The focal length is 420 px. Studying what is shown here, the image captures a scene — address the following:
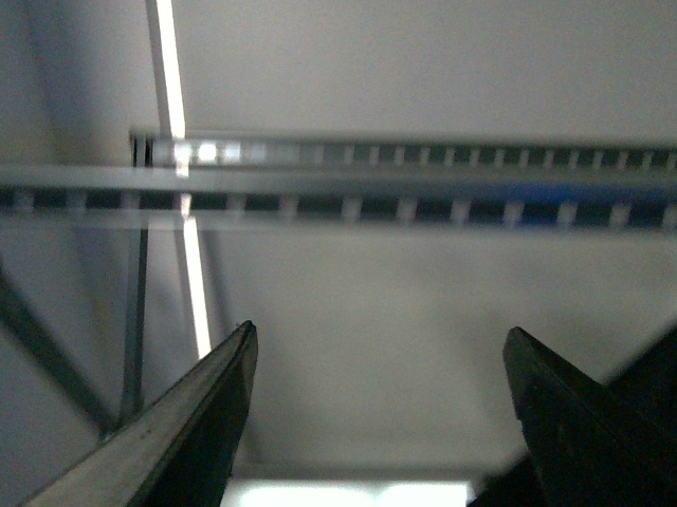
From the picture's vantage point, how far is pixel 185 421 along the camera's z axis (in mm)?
66

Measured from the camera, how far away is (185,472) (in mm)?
63

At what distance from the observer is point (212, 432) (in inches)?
2.85

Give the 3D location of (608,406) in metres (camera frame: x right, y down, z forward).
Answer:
(0.046, 0.025, 0.072)

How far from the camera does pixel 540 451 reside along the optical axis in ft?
0.27

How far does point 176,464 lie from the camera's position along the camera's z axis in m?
0.06

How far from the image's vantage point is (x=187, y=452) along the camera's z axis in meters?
0.06

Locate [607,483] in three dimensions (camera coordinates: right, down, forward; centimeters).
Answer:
(4.3, 3.6, 6.7)

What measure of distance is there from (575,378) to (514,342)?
0.056 ft

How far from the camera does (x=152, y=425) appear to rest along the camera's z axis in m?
0.07

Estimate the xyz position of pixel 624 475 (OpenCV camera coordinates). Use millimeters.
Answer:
(44, 33, 64)

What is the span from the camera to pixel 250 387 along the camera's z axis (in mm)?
93

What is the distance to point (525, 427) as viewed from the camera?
88 millimetres
